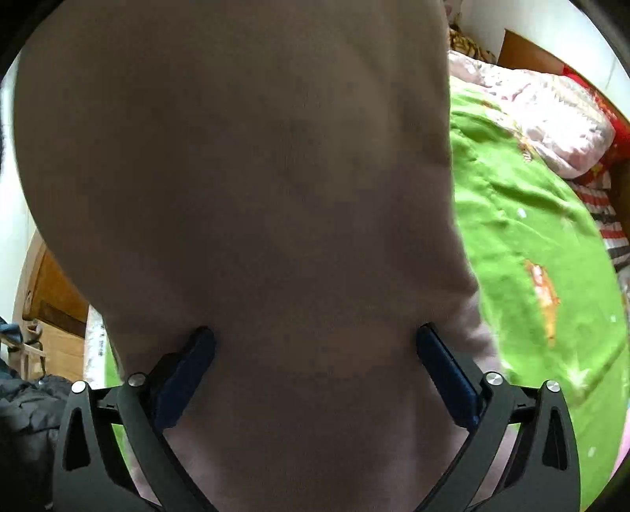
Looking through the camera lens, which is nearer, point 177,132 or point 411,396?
point 177,132

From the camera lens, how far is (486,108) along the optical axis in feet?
0.850

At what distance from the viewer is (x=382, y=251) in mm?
105

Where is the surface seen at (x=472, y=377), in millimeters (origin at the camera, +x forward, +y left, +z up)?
(68, -56, -42)

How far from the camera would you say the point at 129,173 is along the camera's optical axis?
0.072 metres

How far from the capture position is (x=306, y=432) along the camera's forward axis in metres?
0.094

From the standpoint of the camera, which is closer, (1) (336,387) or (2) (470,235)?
(1) (336,387)

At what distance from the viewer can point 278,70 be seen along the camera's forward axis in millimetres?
73

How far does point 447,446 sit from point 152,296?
0.160 metres

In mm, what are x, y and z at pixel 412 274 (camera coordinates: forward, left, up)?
(109, -45, -6)

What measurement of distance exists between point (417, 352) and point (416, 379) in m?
0.014

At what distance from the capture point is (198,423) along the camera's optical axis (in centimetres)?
9.0

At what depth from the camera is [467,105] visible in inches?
9.92

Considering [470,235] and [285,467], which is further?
[470,235]

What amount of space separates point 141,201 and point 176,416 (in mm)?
83

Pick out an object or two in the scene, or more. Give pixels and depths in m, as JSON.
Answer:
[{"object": "pants", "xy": [256, 177], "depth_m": 0.086}, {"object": "green bedspread", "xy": [512, 217], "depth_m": 0.182}]

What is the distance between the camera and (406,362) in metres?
0.106

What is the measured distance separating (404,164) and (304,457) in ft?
0.473
